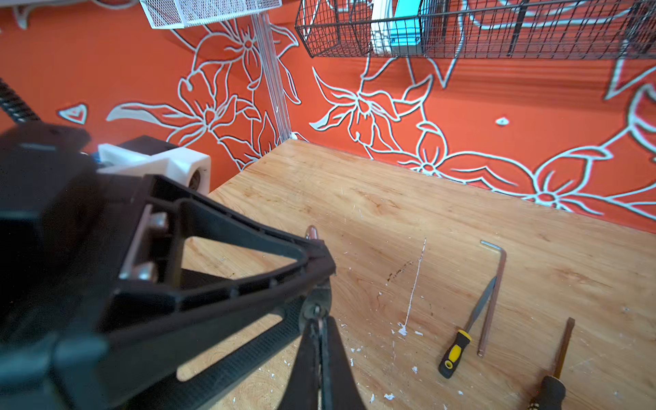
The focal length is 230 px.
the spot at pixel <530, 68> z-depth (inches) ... 15
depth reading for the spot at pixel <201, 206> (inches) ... 4
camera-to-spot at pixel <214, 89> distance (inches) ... 25
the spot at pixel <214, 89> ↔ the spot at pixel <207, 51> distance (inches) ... 3
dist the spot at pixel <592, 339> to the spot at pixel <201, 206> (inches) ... 18
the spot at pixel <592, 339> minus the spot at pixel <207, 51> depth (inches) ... -12
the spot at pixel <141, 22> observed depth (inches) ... 19
